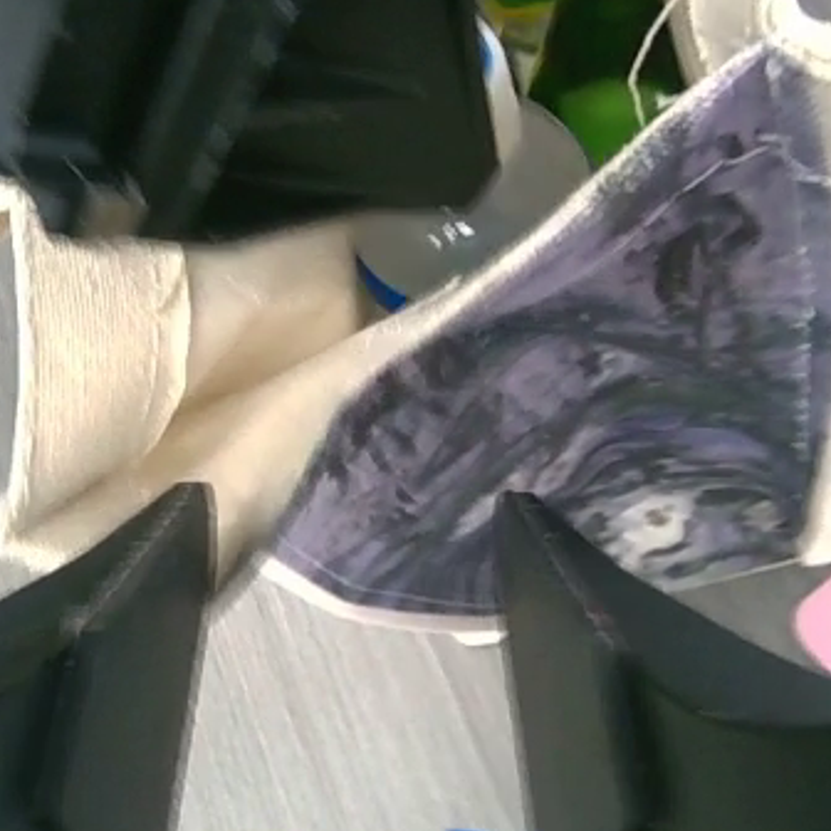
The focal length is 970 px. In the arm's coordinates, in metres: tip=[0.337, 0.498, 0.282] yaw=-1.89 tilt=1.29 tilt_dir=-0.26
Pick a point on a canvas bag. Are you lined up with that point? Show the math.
Canvas bag: pixel (698, 275)
Going straight down, the gripper lands at: (498, 693)
Gap right in the picture ~ 0.060 m
Gap up in the picture ~ 0.050 m
Picture right, in the arm's axes = (cos(yaw), sin(yaw)) = (cos(-1.89), sin(-1.89)) = (-0.314, -0.949)
Picture up, in the arm's axes = (-sin(yaw), cos(yaw)) = (0.949, -0.314)
Move = gap right * picture right + gap up * picture up = 0.060 * (-0.314, -0.949) + 0.050 * (0.949, -0.314) = (0.029, -0.073) m
Goal = tip + move = (0.337, 0.498) + (0.029, -0.073) = (0.366, 0.425) m
Length of the move = sqrt(0.029**2 + (-0.073)**2) = 0.079 m
Lined up (within 0.02 m)? 0.079 >= 0.02, so no
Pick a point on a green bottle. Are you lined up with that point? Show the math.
Green bottle: pixel (609, 3)
Going straight down, the gripper lands at: (498, 693)
Gap right in the picture ~ 0.058 m
Gap up in the picture ~ 0.182 m
Picture right, in the arm's axes = (cos(yaw), sin(yaw)) = (cos(-1.89), sin(-1.89)) = (-0.314, -0.949)
Picture up, in the arm's axes = (-sin(yaw), cos(yaw)) = (0.949, -0.314)
Move = gap right * picture right + gap up * picture up = 0.058 * (-0.314, -0.949) + 0.182 * (0.949, -0.314) = (0.155, -0.112) m
Goal = tip + move = (0.337, 0.498) + (0.155, -0.112) = (0.492, 0.386) m
Length of the move = sqrt(0.155**2 + (-0.112)**2) = 0.191 m
Lined up (within 0.02 m)? 0.191 >= 0.02, so no
